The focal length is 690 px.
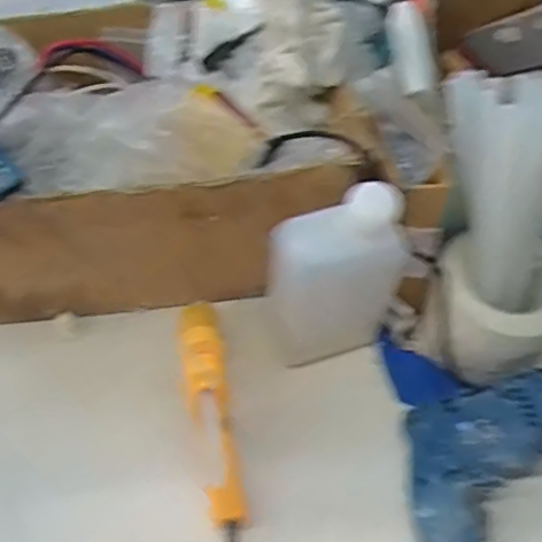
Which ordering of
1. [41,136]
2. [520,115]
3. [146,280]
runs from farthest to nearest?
[146,280]
[41,136]
[520,115]

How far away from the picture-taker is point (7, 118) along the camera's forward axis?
1.799ft

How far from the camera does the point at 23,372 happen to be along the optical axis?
2.198 feet

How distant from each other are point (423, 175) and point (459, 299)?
12.0cm

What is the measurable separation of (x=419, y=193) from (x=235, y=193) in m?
0.153

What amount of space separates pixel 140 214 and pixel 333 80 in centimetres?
21.3

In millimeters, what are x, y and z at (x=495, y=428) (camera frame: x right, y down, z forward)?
(192, 135, 597)

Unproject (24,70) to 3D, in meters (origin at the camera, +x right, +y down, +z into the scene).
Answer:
(-0.231, -0.188, 0.633)

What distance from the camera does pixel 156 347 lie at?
672mm

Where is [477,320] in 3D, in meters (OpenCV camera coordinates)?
(0.181, 0.044, 0.612)

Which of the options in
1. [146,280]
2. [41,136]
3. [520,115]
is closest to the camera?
[520,115]

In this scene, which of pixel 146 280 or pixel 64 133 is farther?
pixel 146 280

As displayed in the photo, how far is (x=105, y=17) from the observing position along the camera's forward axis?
65.4 centimetres

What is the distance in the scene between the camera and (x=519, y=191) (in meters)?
0.539

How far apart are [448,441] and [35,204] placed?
0.398 m

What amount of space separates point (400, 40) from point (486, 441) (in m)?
0.389

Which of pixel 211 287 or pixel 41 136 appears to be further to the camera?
pixel 211 287

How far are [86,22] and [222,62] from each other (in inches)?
5.38

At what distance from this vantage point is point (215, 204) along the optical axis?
0.569 m

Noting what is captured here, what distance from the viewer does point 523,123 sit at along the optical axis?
0.513 m

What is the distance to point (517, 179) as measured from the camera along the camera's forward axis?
0.534 meters

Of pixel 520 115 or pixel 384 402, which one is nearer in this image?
pixel 520 115

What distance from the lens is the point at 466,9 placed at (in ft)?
2.465
